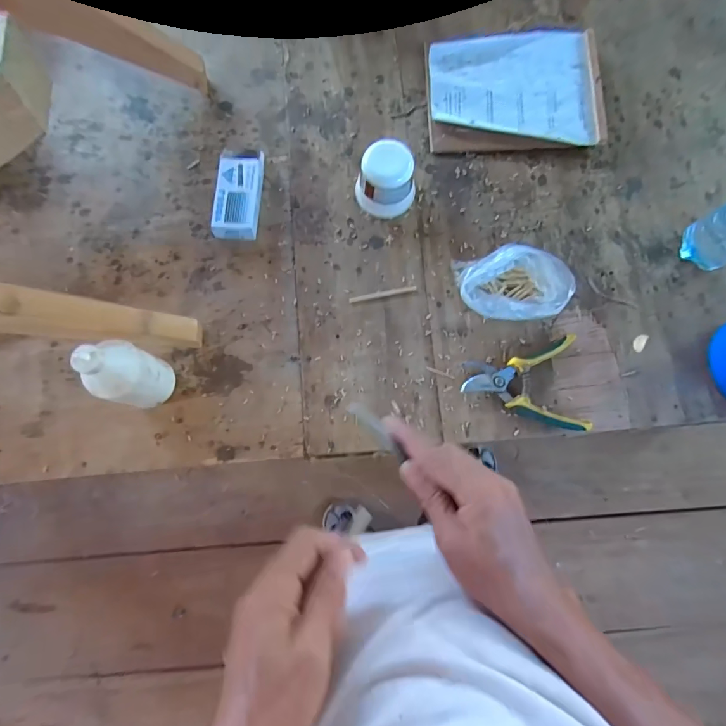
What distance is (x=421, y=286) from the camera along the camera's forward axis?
669 millimetres

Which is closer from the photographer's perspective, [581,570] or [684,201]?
[684,201]

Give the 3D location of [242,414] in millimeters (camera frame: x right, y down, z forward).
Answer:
(-174, 75, 627)

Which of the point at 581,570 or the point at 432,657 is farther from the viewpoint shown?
the point at 581,570

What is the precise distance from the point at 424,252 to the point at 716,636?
1.50 meters

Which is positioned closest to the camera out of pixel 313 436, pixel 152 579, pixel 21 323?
pixel 21 323

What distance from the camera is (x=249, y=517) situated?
130.3 cm

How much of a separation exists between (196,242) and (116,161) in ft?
0.67

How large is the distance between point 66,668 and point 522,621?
1.59 m

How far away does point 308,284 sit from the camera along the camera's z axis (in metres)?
0.67

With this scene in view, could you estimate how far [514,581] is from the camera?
281 millimetres

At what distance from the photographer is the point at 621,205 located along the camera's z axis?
2.303ft

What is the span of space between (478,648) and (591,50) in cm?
88.7

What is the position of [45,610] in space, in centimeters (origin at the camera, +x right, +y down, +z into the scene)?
(-94.1, 73.4, 128.3)

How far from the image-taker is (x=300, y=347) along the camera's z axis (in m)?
0.65

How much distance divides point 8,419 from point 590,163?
98.1 cm

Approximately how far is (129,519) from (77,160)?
1053 mm

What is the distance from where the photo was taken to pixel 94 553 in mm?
1317

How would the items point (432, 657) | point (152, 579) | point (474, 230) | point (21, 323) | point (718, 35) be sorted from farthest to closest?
1. point (152, 579)
2. point (718, 35)
3. point (474, 230)
4. point (21, 323)
5. point (432, 657)

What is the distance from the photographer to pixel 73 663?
1.29 m

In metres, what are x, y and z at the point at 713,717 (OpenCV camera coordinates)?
(0.991, 1.003, 1.224)

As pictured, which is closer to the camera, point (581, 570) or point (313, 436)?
point (313, 436)

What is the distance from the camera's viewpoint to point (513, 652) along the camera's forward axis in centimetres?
27.4
